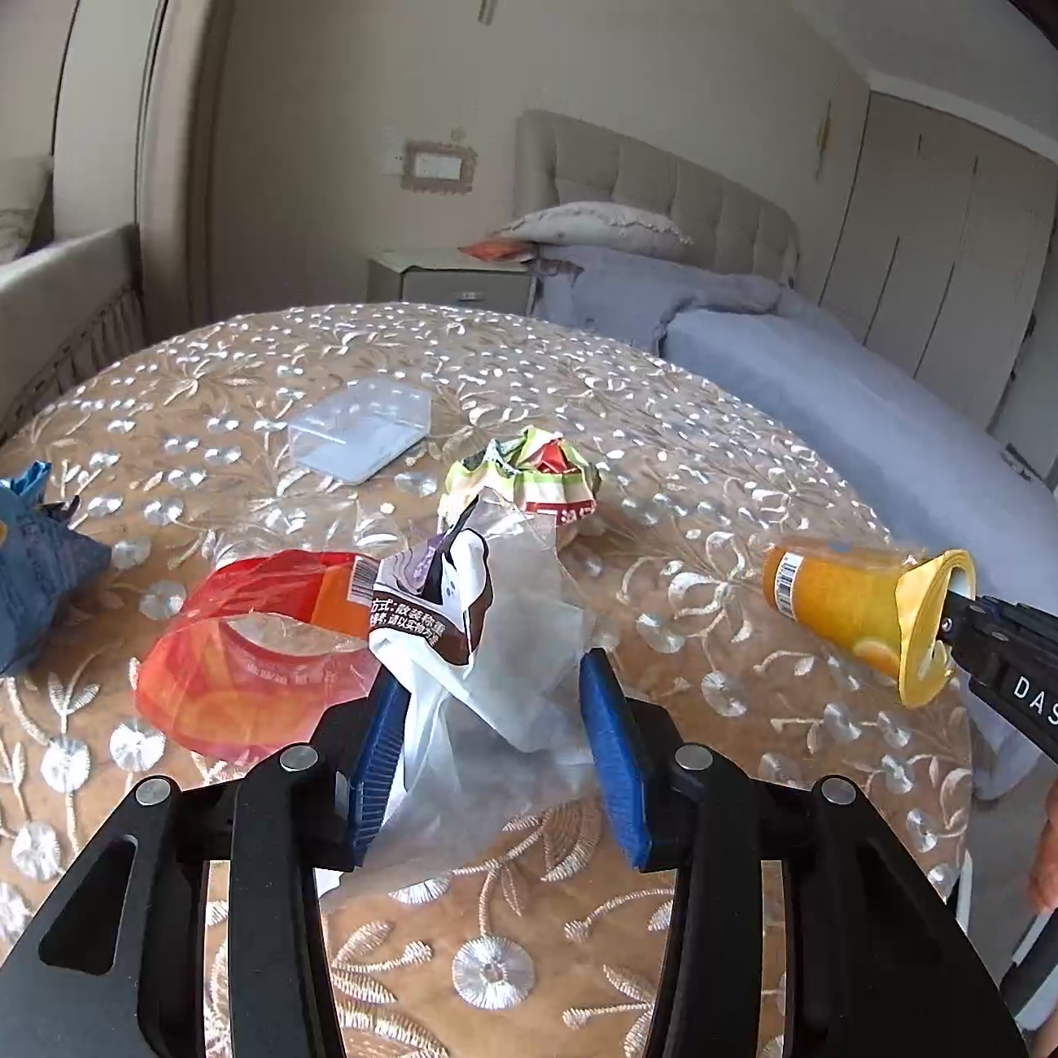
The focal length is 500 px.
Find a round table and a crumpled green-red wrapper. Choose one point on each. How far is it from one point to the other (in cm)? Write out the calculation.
Round table: at (692, 456), depth ≈ 37.0 cm
Crumpled green-red wrapper: at (528, 480), depth ≈ 20.3 cm
Difference across the image ≈ 15.0 cm
Depth difference = 37.0 - 20.3 = 16.7 cm
Distance = sqrt(difference across the image^2 + depth difference^2) = sqrt(15.0^2 + 16.7^2) = 22.4 cm
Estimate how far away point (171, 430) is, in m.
0.295
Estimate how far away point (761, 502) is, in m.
0.337
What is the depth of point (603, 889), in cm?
13.2
